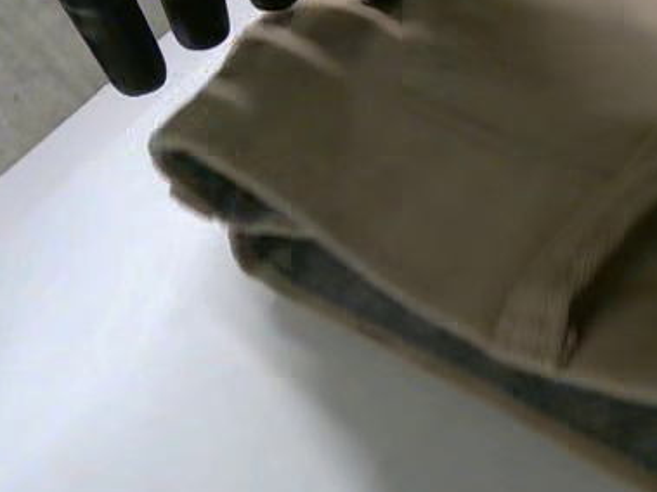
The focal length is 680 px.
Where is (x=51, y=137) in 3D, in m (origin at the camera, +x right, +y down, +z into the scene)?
(-0.230, -0.091, 0.596)

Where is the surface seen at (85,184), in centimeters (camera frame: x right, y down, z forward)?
(-14.4, -3.7, 42.5)

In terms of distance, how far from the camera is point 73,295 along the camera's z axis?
31.8 cm

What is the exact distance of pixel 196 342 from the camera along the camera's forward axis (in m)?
0.239

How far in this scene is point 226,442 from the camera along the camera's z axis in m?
0.199

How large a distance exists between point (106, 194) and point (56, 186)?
9.4 cm

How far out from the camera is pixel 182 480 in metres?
0.198

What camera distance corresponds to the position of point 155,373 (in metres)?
0.240

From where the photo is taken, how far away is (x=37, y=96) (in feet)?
1.976

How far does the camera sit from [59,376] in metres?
0.273

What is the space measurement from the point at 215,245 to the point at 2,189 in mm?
353

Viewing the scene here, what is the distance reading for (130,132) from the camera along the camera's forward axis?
451 mm

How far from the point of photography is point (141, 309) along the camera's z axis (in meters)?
0.273

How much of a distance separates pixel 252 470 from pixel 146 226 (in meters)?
0.166

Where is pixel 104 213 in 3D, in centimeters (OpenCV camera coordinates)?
(-11.5, -1.7, 36.7)
